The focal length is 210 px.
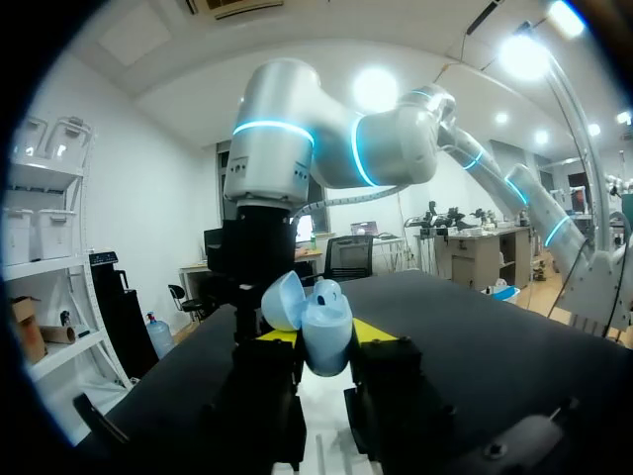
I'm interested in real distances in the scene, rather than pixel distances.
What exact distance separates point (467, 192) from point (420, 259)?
147.7cm

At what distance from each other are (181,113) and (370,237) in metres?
2.528

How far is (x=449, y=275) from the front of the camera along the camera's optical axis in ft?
5.856

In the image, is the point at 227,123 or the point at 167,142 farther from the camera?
the point at 227,123

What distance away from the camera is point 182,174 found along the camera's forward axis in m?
2.148

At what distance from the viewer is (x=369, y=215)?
279.9 centimetres

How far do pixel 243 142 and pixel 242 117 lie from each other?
0.040 m

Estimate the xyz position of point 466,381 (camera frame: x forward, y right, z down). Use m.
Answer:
(0.151, 0.154, 0.153)

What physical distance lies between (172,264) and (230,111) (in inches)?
75.81

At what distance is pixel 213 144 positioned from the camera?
2.677 metres

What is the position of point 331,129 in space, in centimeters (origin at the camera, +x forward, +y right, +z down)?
(21.7, 0.7, -13.1)

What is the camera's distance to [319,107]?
204mm

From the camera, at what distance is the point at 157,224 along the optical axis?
5.508ft

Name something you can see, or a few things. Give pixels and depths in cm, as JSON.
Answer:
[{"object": "earbud case", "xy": [324, 347], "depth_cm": 9.2}]

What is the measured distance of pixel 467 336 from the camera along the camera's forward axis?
236 millimetres

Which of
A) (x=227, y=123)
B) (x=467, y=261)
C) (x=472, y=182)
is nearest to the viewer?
(x=467, y=261)

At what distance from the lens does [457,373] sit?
0.170 m

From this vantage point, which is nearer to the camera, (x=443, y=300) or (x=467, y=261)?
(x=443, y=300)
